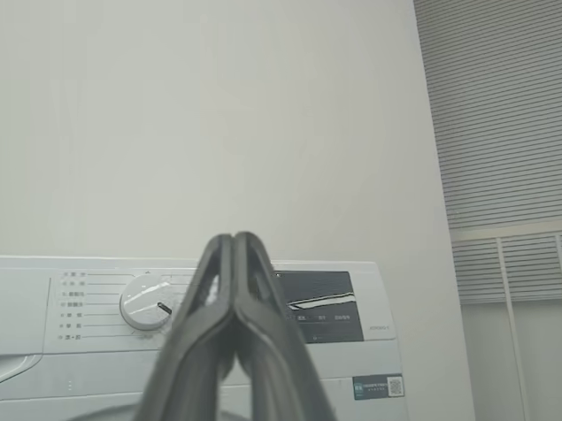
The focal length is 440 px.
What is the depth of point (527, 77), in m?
1.442
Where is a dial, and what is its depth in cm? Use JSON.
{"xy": [148, 302], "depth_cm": 44.3}
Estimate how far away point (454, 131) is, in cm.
155.2
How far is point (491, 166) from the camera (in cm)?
149.6
